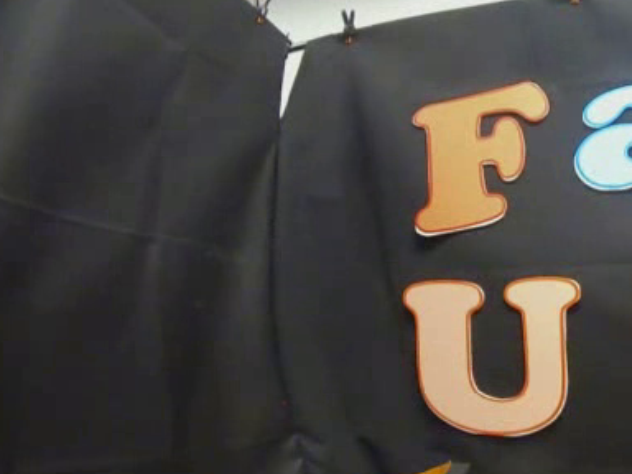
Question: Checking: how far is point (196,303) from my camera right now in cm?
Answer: About 91.0 centimeters

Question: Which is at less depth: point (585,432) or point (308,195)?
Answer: Point (585,432)

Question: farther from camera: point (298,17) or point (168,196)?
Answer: Point (298,17)

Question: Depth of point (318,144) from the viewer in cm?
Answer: About 118.9 centimeters

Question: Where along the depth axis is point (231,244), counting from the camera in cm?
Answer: About 101.6 centimeters

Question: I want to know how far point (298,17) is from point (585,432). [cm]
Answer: About 224.8 centimeters

